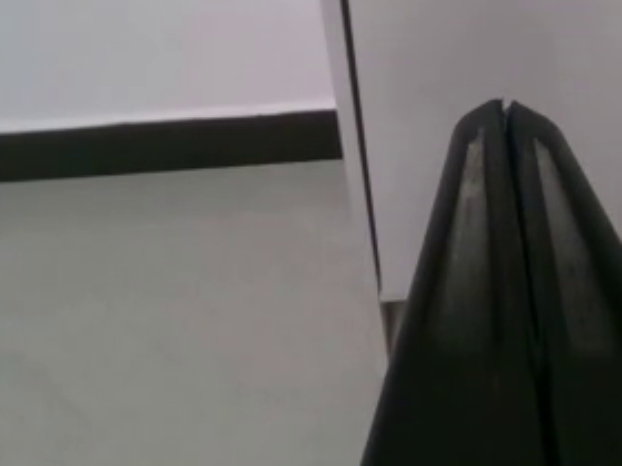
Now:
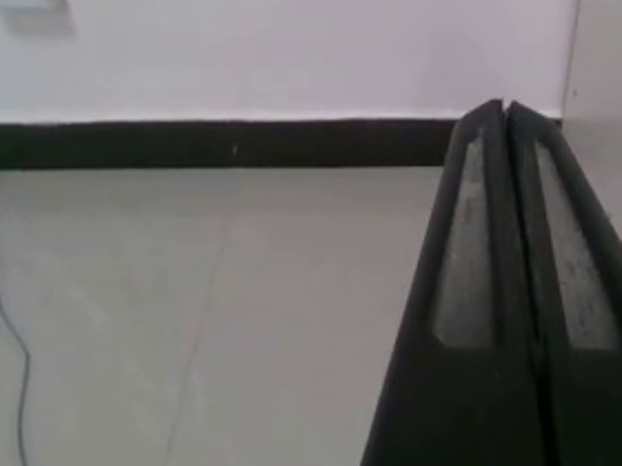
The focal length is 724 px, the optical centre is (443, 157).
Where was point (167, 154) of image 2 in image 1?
out of view
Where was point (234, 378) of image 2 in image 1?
out of view
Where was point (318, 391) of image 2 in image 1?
[41, 458]
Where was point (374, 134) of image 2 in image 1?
[134, 140]
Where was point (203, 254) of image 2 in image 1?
out of view
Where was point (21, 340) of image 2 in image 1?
out of view
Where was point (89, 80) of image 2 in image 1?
out of view
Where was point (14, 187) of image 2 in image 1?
out of view
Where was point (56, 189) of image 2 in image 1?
out of view
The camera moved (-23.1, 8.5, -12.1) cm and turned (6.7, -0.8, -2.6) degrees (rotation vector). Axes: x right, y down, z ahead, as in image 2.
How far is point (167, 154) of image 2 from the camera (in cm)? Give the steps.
Match in image 1: out of view, so can't triangulate
Depth: about 87.9 cm
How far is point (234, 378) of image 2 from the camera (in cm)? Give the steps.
Match in image 1: out of view, so can't triangulate
Depth: about 72.4 cm
